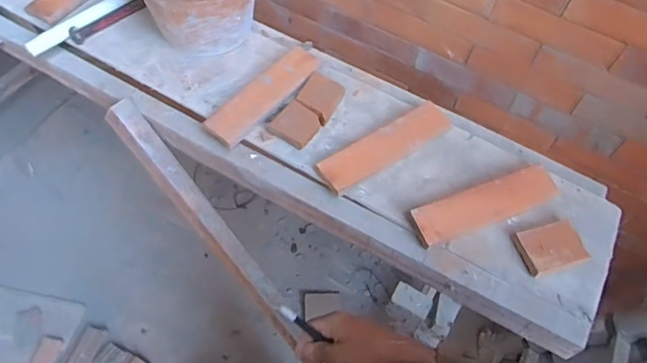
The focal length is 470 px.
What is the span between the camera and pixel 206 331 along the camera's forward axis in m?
1.500

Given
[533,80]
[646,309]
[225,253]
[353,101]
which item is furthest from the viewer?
[646,309]

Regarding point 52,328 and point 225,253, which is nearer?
point 225,253

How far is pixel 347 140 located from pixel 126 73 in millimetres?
386

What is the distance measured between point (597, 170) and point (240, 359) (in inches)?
45.29

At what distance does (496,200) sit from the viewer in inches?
26.76

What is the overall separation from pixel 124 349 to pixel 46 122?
108.2 cm

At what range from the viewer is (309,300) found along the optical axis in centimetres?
156.0

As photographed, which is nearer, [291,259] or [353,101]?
[353,101]

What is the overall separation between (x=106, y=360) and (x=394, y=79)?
1.187 metres

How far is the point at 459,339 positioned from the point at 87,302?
4.104ft

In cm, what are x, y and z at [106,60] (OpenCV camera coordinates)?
(-36.4, -20.4, 78.5)

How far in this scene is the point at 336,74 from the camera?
80.4 cm

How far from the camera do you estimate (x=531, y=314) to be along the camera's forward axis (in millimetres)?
603

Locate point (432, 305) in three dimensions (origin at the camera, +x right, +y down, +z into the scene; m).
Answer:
(0.155, 0.176, 0.660)

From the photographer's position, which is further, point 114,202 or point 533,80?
point 114,202

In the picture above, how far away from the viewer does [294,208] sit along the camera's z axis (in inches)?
28.36

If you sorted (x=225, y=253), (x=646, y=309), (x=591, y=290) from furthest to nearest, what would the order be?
(x=646, y=309), (x=225, y=253), (x=591, y=290)

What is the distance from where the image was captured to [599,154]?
39.02 inches

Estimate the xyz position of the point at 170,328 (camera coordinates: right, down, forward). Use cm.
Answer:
(-49.1, 47.3, 149.6)

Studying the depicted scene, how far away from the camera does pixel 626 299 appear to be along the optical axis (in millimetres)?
1279

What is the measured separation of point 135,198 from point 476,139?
4.482 feet

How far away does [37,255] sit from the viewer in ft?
5.294
